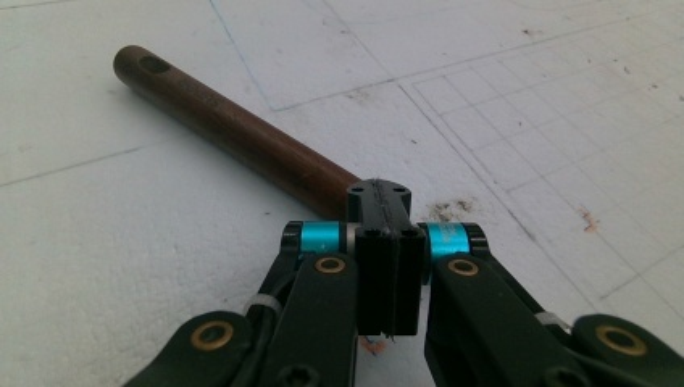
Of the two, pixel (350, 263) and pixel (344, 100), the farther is pixel (344, 100).
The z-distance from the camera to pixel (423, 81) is 0.179 m.
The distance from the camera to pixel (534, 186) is 0.144 m.
